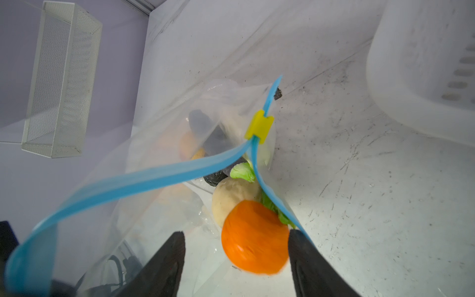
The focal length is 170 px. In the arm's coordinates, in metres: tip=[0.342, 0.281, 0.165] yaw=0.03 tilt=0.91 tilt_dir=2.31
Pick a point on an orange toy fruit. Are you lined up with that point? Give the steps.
Orange toy fruit: at (254, 234)
Going straight down, the gripper lands at: (308, 204)
Offset right in the image ≈ -0.014 m
Offset up in the image ≈ -0.012 m
Image right, in the arm's axes = (cos(yaw), sin(yaw)) = (cos(0.03), sin(0.03)) = (1.000, 0.030)
Image up, in the arm's axes = (-sin(yaw), cos(yaw)) = (-0.030, 1.000)
Move = offset right × image right + offset up × image up = -0.014 × (1.000, 0.030) + (-0.012) × (-0.030, 1.000) = (-0.014, -0.012) m
New position = tip + move = (0.342, 0.281) + (-0.014, -0.012) = (0.328, 0.269) m
Length of the move = √((-0.014)² + (-0.012)²) = 0.018 m
Lined up (within 0.02 m)? 0.018 < 0.02, so yes
